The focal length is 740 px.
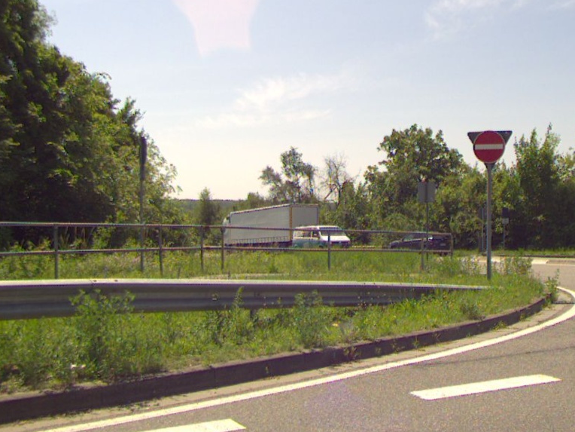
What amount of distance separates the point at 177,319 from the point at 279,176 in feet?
219

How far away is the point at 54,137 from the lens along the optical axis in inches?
1001

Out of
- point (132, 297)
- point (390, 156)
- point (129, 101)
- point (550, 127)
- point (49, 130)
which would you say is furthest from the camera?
point (390, 156)

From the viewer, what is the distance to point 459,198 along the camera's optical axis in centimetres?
4978

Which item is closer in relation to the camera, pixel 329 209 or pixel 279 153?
pixel 329 209

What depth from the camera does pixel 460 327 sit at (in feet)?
28.7

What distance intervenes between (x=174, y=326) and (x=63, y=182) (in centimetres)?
1880

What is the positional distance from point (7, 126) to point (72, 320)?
18.8 m

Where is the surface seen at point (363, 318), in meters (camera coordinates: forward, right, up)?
(8.38, 0.87, -1.11)

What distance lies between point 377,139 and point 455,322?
5397cm

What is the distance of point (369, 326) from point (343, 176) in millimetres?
63800

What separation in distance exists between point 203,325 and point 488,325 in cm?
382

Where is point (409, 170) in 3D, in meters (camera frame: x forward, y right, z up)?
(56.05, 9.26, 3.28)

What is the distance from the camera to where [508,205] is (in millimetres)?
47174

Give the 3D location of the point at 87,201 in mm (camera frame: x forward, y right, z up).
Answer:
(27176, -7233, 510)

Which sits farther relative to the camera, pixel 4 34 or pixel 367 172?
pixel 367 172

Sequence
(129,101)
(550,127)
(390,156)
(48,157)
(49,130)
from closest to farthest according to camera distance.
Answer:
(48,157)
(49,130)
(550,127)
(129,101)
(390,156)

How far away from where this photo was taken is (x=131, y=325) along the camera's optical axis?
23.3 ft

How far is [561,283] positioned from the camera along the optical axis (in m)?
15.3

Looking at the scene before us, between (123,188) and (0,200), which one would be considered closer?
(0,200)

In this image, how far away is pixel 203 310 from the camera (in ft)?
23.9

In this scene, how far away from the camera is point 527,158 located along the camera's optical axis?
45895 mm

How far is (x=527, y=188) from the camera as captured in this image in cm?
4588
